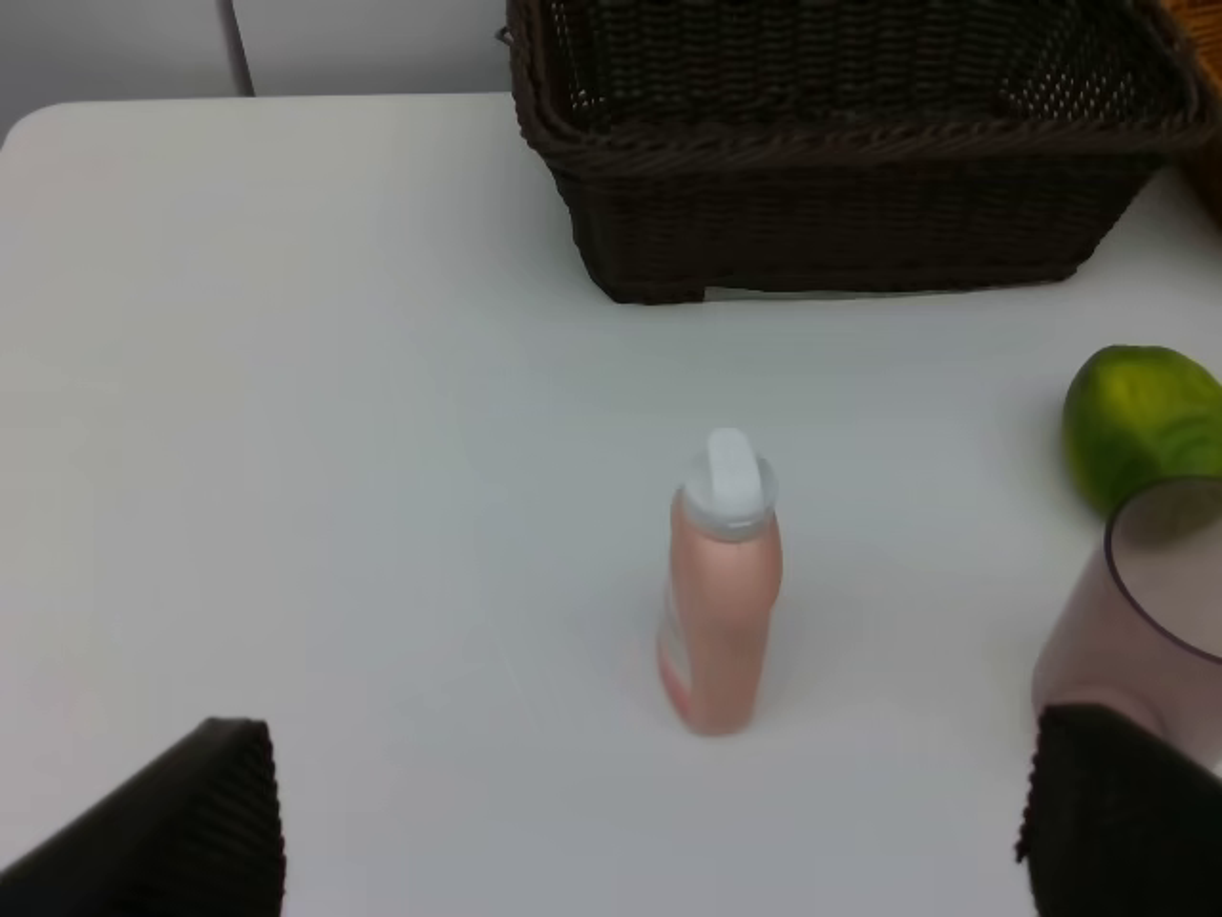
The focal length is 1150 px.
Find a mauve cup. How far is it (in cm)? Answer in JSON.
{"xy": [1135, 644], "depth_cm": 33.4}
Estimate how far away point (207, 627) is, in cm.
42.4
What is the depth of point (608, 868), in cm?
37.2
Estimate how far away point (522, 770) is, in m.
0.39
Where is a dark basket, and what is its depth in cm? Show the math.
Location: (749, 144)
Endpoints: (537, 150), (1180, 150)
Size in pixels = 1180 - 537 = 643 px
True size ≈ 25.1 cm
Depth = focal length × true size / size in pixels = 1150 × 25.1 / 643 = 44.9 cm
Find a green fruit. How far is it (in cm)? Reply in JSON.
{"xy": [1142, 409], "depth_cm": 43.6}
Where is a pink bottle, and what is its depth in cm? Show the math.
Location: (722, 591)
Endpoints: (671, 577), (777, 588)
Size in pixels = √((777 - 671)² + (588 - 577)²) = 107 px
True size ≈ 3.3 cm
Depth = focal length × true size / size in pixels = 1150 × 3.3 / 107 = 35.5 cm
